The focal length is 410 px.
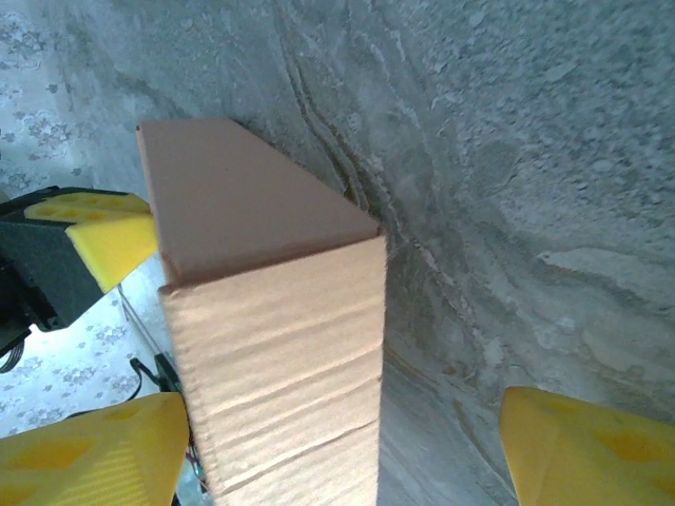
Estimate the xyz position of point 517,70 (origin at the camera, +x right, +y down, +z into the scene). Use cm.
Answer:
(3.8, -3.9, 8.7)

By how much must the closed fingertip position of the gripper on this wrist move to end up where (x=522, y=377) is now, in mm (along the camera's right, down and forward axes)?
(48, -2, 16)

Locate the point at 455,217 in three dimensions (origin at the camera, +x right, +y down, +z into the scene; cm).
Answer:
(3.1, -1.0, 11.1)

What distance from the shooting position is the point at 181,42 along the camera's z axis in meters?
0.215

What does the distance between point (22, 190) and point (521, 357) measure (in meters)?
0.694

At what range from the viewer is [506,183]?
0.318 feet

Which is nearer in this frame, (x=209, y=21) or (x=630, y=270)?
(x=630, y=270)

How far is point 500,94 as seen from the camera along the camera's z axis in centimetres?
9.2

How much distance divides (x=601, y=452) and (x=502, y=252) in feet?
0.167

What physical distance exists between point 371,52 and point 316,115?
0.034 meters

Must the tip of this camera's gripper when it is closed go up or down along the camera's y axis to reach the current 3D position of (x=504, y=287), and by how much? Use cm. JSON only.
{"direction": "up", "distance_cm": 2.7}

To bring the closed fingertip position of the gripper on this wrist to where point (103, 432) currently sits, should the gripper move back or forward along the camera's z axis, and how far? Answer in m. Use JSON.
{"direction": "back", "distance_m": 0.021}

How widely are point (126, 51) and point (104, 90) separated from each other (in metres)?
0.102

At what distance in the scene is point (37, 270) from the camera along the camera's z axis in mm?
191

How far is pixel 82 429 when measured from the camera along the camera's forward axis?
0.074 metres

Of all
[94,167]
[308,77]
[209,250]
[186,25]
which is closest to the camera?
[209,250]

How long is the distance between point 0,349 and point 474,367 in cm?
22.1

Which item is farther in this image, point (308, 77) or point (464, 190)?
point (308, 77)

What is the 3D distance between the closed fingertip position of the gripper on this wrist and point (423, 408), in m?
0.063

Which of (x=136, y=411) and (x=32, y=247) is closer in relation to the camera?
(x=136, y=411)

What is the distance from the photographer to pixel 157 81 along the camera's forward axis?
0.261m

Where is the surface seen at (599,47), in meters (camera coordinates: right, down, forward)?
(0.048, -0.038, 0.075)

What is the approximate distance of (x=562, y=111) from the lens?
8.3 centimetres

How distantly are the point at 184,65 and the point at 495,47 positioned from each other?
0.610 feet

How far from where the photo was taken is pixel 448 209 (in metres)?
0.112

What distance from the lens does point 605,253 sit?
0.276 ft

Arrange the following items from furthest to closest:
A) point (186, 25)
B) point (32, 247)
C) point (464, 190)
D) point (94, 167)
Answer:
1. point (94, 167)
2. point (186, 25)
3. point (32, 247)
4. point (464, 190)
